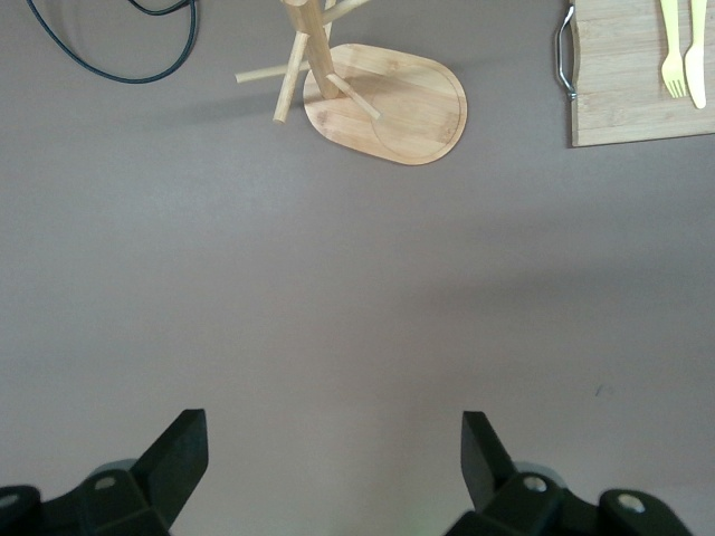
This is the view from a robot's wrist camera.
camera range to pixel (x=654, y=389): 64.8 cm
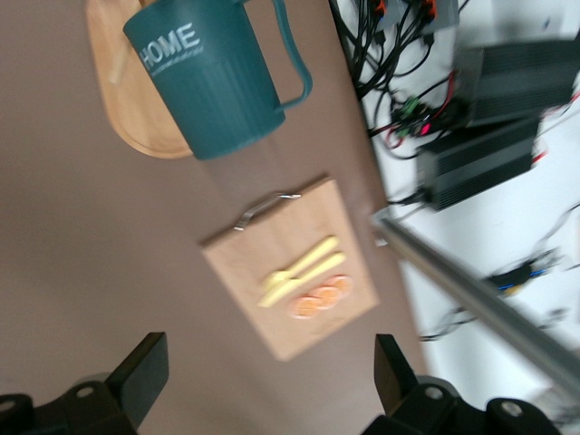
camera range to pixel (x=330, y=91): 52.6 cm
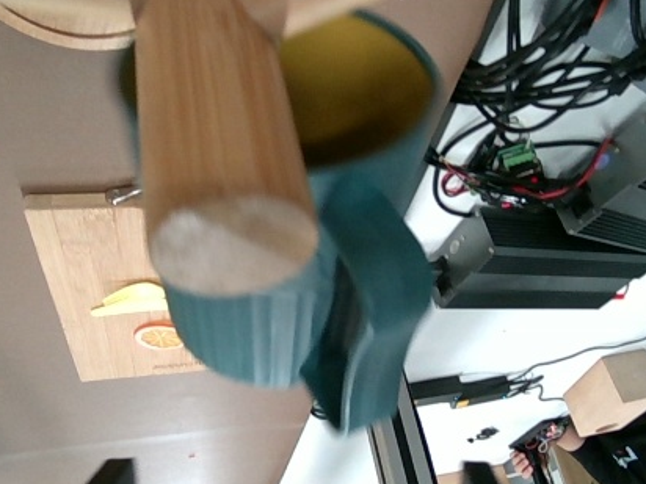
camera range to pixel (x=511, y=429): 142.7 cm
